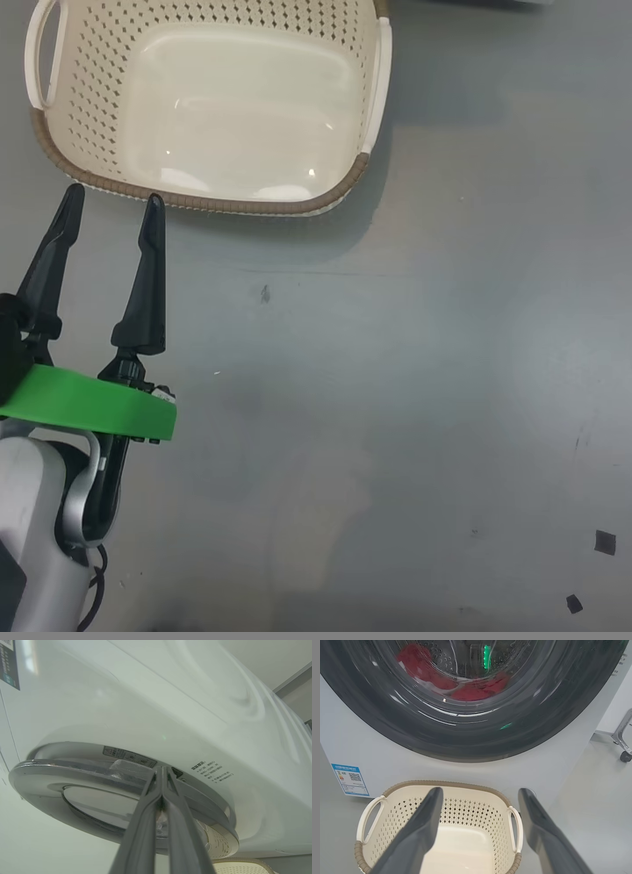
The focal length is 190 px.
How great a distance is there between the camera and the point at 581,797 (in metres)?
0.645

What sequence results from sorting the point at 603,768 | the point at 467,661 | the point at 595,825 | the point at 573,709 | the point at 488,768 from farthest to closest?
1. the point at 603,768
2. the point at 595,825
3. the point at 488,768
4. the point at 467,661
5. the point at 573,709

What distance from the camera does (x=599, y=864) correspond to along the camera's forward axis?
45.5 cm

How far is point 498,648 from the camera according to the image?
332 millimetres

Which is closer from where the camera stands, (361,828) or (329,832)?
(361,828)

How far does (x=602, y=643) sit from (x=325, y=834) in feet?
2.070

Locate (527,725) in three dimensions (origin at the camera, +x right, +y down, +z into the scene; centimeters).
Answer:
(8.7, -5.2, 32.0)

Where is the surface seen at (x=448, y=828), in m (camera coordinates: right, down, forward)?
(-0.068, 0.178, 0.472)

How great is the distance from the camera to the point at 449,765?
0.422 m

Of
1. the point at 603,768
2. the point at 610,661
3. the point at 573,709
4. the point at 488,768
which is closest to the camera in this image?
the point at 610,661

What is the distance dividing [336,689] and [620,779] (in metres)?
0.971

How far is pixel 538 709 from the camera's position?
0.309 meters

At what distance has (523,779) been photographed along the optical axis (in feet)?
1.451

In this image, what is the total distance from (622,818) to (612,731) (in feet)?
1.791

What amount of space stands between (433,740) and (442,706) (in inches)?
2.49

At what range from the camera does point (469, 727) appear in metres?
0.338

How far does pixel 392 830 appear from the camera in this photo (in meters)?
0.409

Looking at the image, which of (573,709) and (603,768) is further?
(603,768)

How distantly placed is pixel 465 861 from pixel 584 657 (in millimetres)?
438

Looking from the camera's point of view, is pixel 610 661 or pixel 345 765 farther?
pixel 345 765

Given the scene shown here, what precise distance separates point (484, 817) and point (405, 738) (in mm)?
259

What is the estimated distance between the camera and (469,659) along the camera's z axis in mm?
357

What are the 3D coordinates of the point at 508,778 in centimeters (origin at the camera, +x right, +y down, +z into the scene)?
(7.5, 5.2, 44.0)
